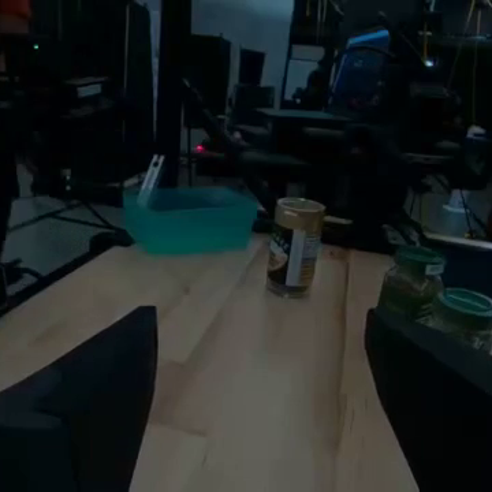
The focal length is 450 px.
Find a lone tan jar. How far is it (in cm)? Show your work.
Location: (297, 246)
Endpoints: (284, 293), (303, 198)
Size in pixels = sqrt((303 - 284)^2 + (293 - 198)^2) = 97 px
True size ≈ 11.9 cm
Distance from the camera = focal length * true size / size in pixels = 450 * 11.9 / 97 = 55.2 cm
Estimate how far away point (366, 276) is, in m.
0.633
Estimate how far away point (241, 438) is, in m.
0.322
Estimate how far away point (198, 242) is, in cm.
65.7
